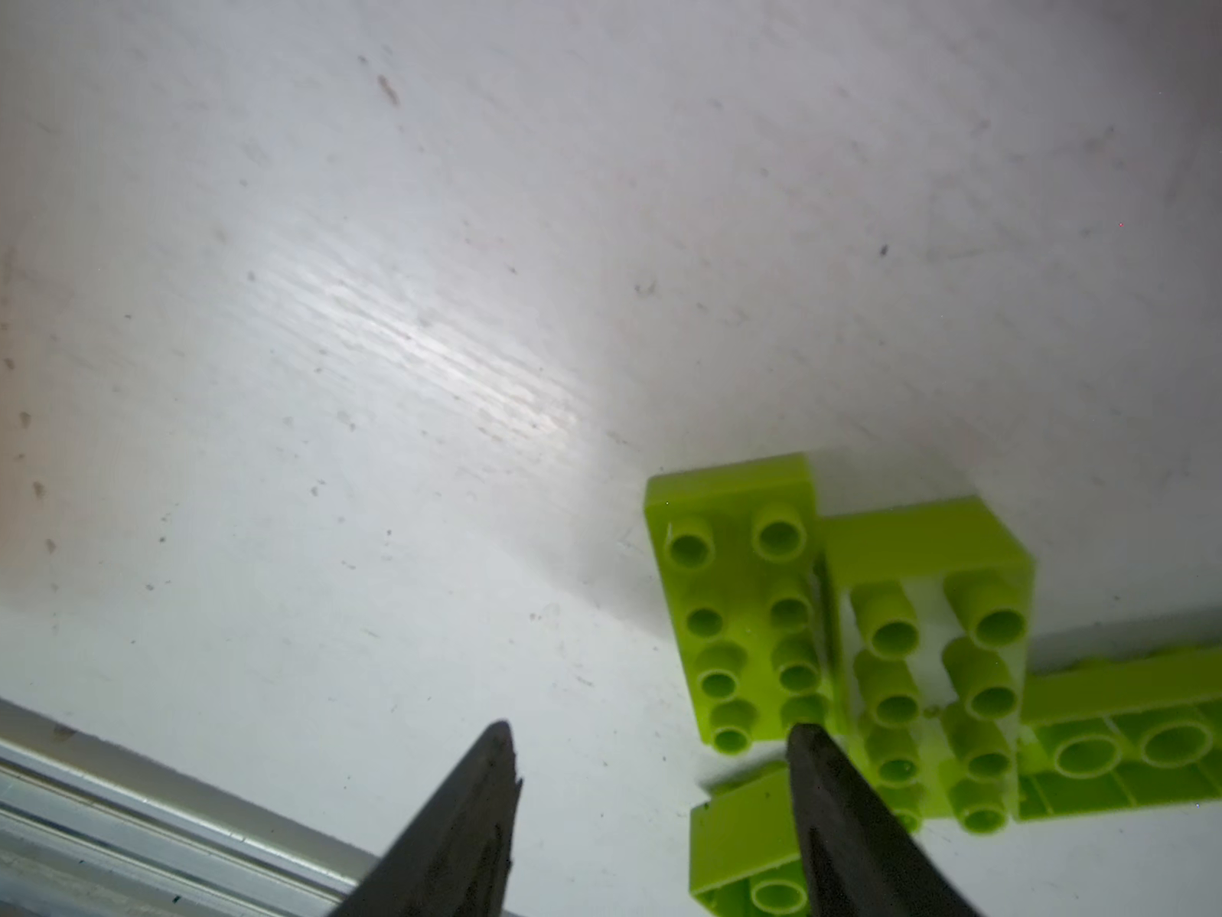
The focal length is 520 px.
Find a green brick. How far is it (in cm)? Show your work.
Location: (731, 518)
Opposite edges: (671, 619), (817, 596)
Size in pixels = sqrt((817 - 671)^2 + (619 - 596)^2) = 148 px
True size: about 2.9 cm
Distance from the camera = focal length * true size / size in pixels = 520 * 2.9 / 148 = 10.2 cm
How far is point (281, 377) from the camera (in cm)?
10.4
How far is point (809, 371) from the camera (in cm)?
9.5
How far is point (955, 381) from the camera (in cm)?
9.3
